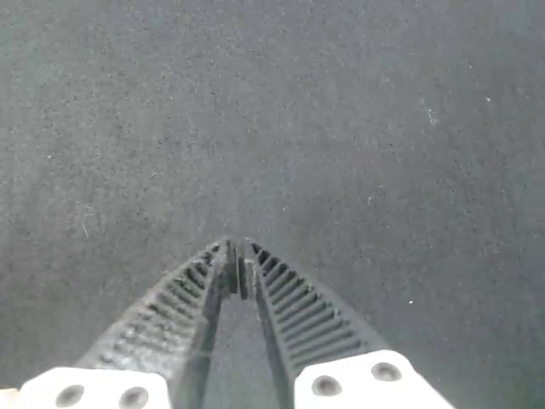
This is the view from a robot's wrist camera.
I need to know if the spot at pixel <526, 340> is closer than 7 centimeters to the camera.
no
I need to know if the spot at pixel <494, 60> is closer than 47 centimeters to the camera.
yes
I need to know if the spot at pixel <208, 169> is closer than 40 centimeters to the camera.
yes
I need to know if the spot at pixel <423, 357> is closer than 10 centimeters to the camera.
no
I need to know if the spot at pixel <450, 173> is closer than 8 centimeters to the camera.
no
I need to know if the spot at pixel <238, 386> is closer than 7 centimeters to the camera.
no
